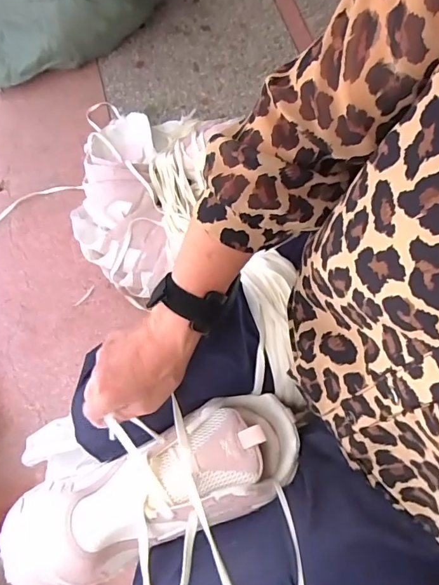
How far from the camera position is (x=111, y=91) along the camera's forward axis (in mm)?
1084

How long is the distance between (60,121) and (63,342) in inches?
22.35

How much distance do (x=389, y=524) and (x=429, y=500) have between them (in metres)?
0.072

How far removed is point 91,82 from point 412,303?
3.728ft

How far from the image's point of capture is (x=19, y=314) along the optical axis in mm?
921

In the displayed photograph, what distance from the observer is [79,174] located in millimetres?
995

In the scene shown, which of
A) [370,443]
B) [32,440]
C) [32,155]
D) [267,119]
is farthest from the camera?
[32,155]

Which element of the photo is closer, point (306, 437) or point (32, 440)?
point (306, 437)

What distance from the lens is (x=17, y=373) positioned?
87.6cm

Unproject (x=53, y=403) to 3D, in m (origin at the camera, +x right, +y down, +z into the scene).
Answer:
(-0.317, 0.204, 0.859)

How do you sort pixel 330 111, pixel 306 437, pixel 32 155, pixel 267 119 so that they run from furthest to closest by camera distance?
pixel 32 155 → pixel 306 437 → pixel 267 119 → pixel 330 111

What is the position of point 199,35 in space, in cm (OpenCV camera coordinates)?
(-5.6, -73.2, 114.3)

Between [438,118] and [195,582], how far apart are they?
395 millimetres

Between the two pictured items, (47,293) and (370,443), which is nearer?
(370,443)

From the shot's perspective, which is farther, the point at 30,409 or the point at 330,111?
the point at 30,409

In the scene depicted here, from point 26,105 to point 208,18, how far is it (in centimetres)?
56.5

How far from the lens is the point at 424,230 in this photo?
0.643ft

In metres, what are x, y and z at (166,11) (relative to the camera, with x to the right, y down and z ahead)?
(-0.155, -0.832, 1.182)

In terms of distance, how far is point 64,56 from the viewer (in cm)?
101.2

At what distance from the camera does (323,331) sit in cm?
35.3

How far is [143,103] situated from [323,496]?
99.2 cm

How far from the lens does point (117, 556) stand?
16.36 inches

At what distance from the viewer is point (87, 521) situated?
1.313ft
